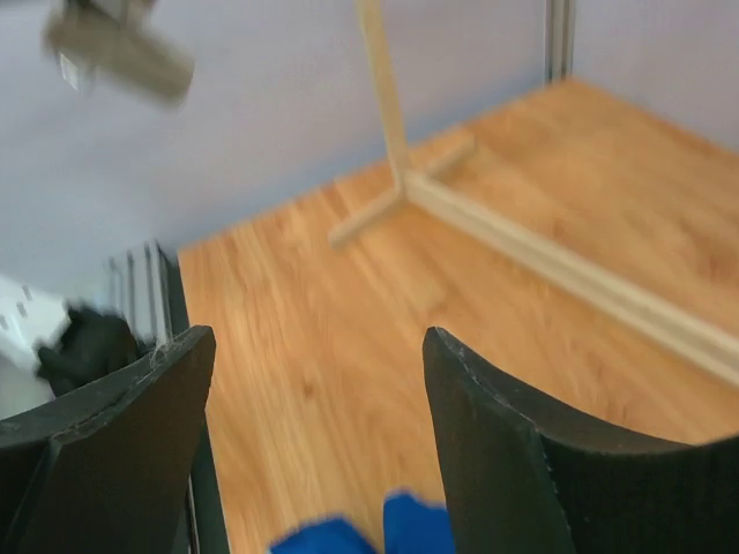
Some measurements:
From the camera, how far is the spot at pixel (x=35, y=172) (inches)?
approximately 25.1 inches
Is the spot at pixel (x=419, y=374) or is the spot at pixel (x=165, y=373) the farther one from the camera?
the spot at pixel (x=419, y=374)
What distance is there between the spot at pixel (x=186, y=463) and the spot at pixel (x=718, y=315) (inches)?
approximately 20.3 inches
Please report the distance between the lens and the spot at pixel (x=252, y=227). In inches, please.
approximately 29.8 inches
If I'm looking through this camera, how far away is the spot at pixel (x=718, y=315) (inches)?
approximately 18.9 inches
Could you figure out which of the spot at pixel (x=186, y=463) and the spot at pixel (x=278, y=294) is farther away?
the spot at pixel (x=278, y=294)
